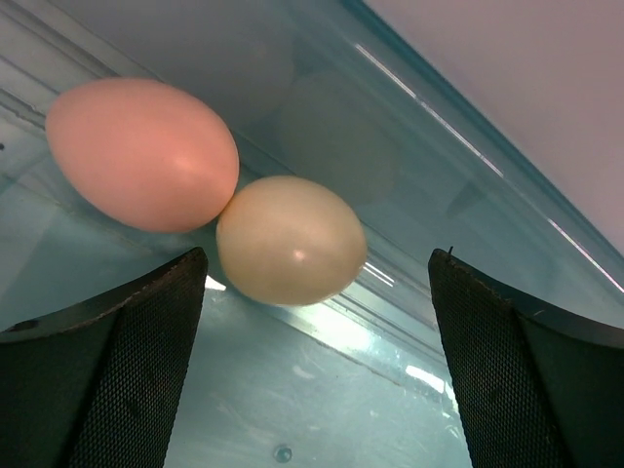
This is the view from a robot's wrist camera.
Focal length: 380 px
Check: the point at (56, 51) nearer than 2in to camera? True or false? False.
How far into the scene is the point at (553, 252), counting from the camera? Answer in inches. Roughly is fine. 10
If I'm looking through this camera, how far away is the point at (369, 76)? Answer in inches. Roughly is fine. 8
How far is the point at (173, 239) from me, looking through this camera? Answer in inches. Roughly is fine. 6
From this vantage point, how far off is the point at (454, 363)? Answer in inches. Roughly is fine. 5
